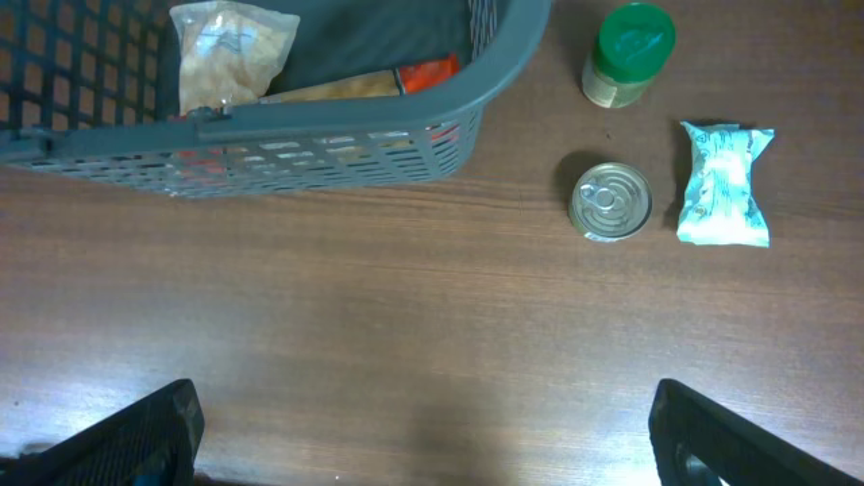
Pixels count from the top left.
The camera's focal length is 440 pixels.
[request] Is the gripper's horizontal pixel coordinate smaller or larger than the green-lidded jar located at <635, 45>'s, when x is measured from the left edge of the camera image?
(1) larger
(2) smaller
[reply] 2
[request] In the camera view, which side of the green-lidded jar, right or left, faces away from the gripper?
(1) left
(2) right
[reply] 2
[request] If pixel rows were numbered from the bottom of the photo upward, which of the pale green packet located at <721, 220> or the green-lidded jar would sit on a lower-numbered row?
(1) the green-lidded jar
(2) the pale green packet
[reply] 2
